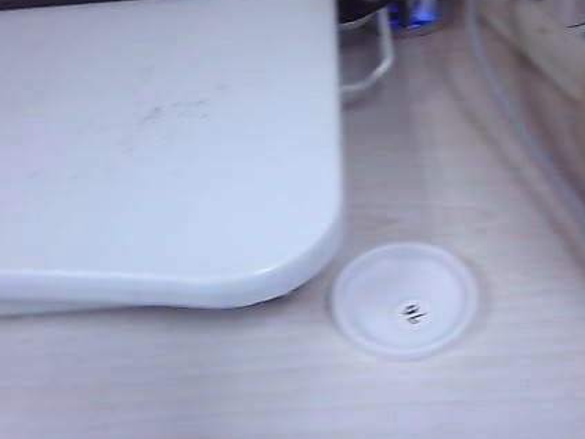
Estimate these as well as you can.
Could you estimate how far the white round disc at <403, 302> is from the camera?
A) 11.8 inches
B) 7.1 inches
A

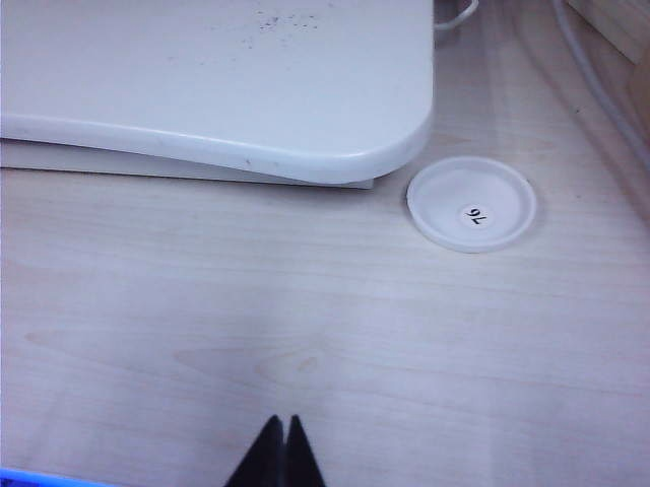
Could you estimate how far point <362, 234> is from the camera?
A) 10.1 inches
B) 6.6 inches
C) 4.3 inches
A

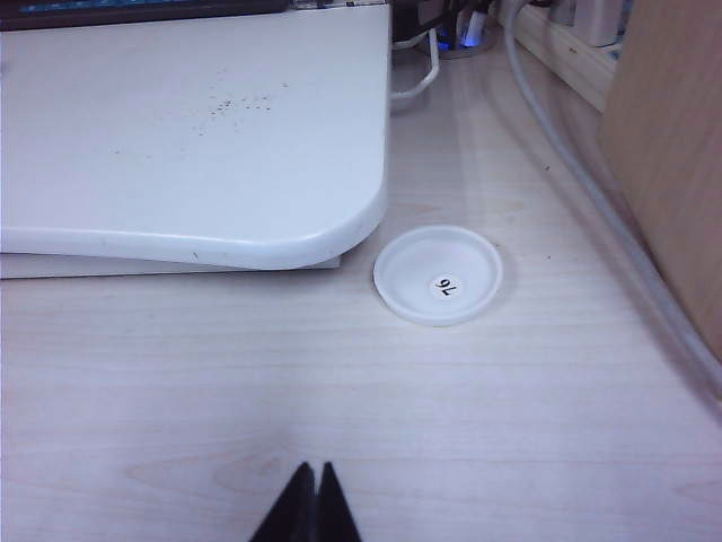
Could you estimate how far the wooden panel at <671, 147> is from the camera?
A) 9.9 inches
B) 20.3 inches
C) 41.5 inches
A

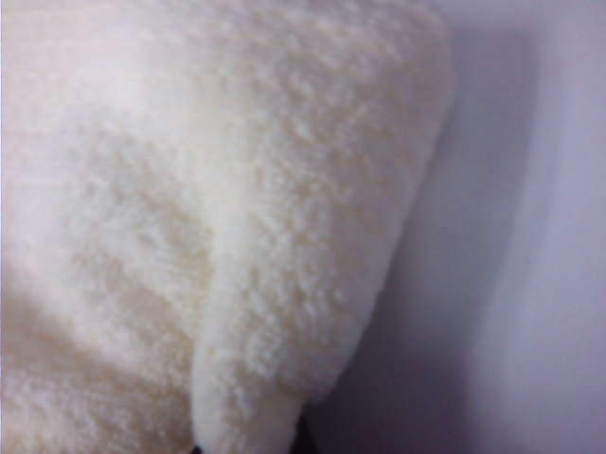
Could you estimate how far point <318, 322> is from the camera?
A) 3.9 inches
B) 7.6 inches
A

